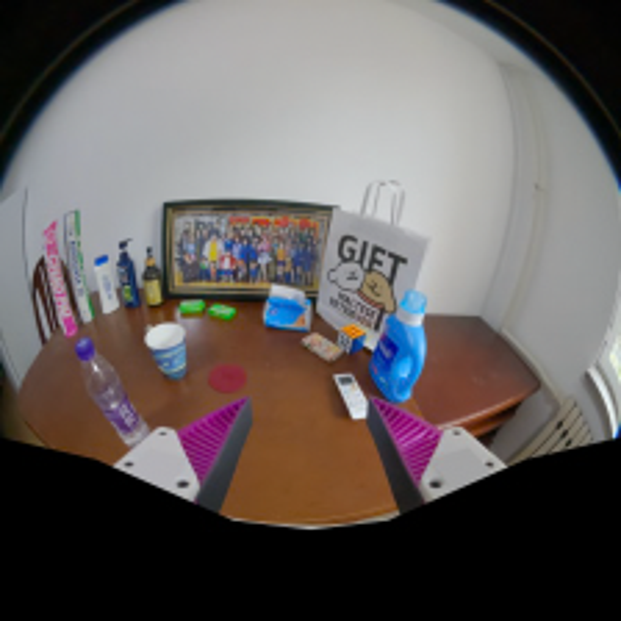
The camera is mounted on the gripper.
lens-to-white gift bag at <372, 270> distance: 60.7 centimetres
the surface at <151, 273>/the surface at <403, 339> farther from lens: the surface at <151, 273>
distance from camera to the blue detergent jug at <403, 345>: 46.6 centimetres
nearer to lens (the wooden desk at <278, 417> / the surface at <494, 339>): the wooden desk at <278, 417>
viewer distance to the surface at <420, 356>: 44.6 centimetres
